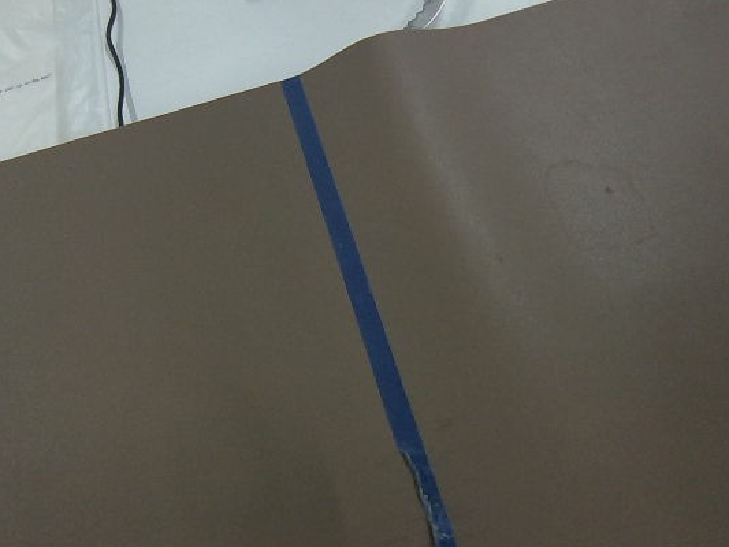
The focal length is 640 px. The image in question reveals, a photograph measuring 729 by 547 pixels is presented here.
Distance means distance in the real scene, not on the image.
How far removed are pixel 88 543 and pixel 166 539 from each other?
0.103ft

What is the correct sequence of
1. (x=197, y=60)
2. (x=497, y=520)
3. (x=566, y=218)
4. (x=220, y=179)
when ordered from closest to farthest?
(x=497, y=520) < (x=566, y=218) < (x=220, y=179) < (x=197, y=60)

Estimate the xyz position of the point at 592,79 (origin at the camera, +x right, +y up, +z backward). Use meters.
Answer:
(0.112, 0.095, -0.319)

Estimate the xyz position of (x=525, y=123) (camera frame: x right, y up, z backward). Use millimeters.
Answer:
(78, 72, -311)

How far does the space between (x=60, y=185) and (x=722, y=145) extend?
318 mm

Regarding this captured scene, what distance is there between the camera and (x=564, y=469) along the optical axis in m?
0.243

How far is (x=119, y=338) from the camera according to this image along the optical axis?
0.914ft

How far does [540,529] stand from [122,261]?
8.38 inches

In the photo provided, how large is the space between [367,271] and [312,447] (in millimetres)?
80

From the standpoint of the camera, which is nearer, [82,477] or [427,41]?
[82,477]

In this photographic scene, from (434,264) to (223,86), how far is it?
0.886ft

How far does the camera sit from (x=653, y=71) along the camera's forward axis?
319mm

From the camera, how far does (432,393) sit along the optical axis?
10.17 inches

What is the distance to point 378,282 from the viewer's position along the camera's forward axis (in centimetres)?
28.1

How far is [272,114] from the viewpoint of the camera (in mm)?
324

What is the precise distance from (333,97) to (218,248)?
98 mm

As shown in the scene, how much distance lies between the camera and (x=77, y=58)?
49.1 centimetres

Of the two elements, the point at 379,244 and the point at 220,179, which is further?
the point at 220,179

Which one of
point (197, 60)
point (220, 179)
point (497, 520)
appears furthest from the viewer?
point (197, 60)

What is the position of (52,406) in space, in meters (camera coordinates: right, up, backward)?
(-0.134, -0.057, -0.268)

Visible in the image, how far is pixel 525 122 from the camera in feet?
1.020

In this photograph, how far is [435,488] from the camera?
0.796 ft
